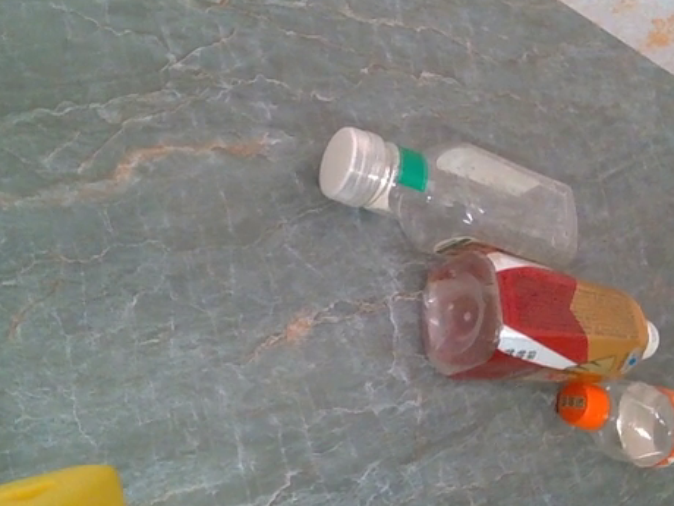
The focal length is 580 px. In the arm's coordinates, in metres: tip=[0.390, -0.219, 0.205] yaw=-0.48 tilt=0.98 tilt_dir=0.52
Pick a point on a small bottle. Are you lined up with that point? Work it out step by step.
Small bottle: pixel (503, 316)
Spot straight below the gripper: (123, 469)
Error right in the image ≈ 0.158 m
Error up in the image ≈ 0.074 m
Image right, in the arm's axes = (cos(yaw), sin(yaw)) = (cos(-0.48), sin(-0.48)) = (0.887, -0.462)
Image up, in the arm's axes = (-sin(yaw), cos(yaw)) = (0.462, 0.887)
Move = error right * image right + error up * image up = 0.158 * (0.887, -0.462) + 0.074 * (0.462, 0.887) = (0.174, -0.007) m
Goal = tip + move = (0.390, -0.219) + (0.174, -0.007) = (0.564, -0.226) m
Length of the move = sqrt(0.174^2 + (-0.007)^2) = 0.174 m
Lined up (within 0.02 m)? 0.174 >= 0.02, so no
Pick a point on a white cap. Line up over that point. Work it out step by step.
White cap: pixel (361, 162)
Spot straight below the gripper: (123, 469)
Error right in the image ≈ 0.083 m
Error up in the image ≈ 0.148 m
Image right, in the arm's axes = (cos(yaw), sin(yaw)) = (cos(-0.48), sin(-0.48)) = (0.887, -0.462)
Image up, in the arm's axes = (-sin(yaw), cos(yaw)) = (0.462, 0.887)
Move = error right * image right + error up * image up = 0.083 * (0.887, -0.462) + 0.148 * (0.462, 0.887) = (0.142, 0.093) m
Goal = tip + move = (0.390, -0.219) + (0.142, 0.093) = (0.532, -0.126) m
Length of the move = sqrt(0.142^2 + 0.093^2) = 0.170 m
Already lined up (within 0.02 m)? 0.170 >= 0.02, so no
